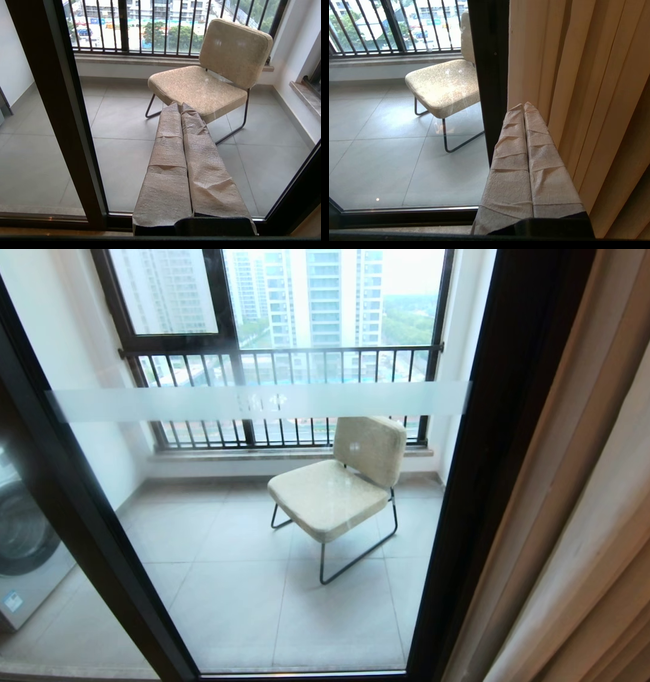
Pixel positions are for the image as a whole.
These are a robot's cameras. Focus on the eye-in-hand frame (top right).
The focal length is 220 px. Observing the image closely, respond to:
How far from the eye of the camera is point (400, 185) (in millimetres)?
1462

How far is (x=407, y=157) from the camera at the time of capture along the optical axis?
162.6cm

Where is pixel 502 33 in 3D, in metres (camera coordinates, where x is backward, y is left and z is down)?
(-0.547, -0.034, -0.220)

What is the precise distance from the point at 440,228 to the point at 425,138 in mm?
725

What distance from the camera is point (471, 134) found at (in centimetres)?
170.0

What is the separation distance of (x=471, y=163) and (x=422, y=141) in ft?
1.50

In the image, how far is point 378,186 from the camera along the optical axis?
58.24 inches

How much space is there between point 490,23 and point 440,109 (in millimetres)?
863

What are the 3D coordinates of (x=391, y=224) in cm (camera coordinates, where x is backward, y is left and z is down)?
(-126.1, 55.2, 58.9)

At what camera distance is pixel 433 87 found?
1.55 metres

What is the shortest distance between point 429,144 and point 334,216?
690mm

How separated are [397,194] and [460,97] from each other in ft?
2.42

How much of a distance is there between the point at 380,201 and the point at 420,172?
0.927ft

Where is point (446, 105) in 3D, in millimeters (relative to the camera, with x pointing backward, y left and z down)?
(-1362, 259, -92)

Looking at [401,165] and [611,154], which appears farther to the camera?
[401,165]

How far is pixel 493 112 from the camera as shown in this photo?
721 mm

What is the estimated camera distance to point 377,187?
1471mm

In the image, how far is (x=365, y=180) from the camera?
4.994ft

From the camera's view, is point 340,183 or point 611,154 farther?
point 340,183

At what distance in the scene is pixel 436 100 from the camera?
55.87 inches
